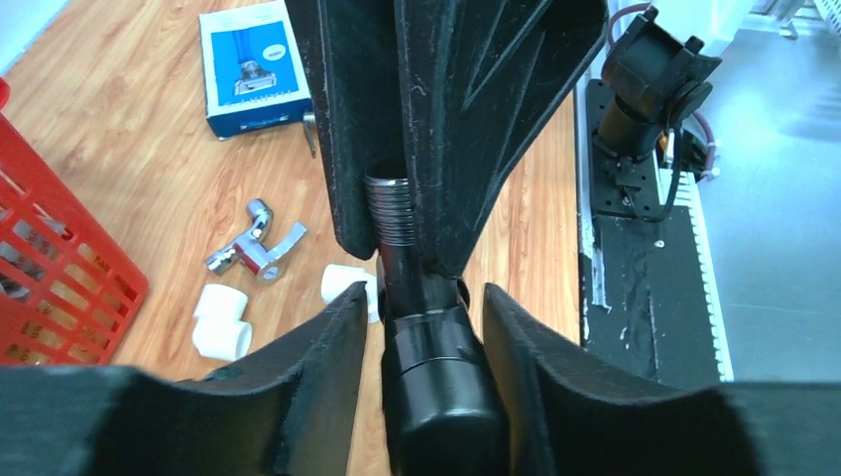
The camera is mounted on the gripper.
### Copying the photo's arrangement of the white elbow fitting at 220,322 and the dark faucet at 436,387 onto a shelf, which side would the dark faucet at 436,387 occupy, left or right?
right

### In a left-right flipped copy of this picture, which side would the dark faucet at 436,387 be on relative to the white elbow fitting at 220,322, right or left?
left

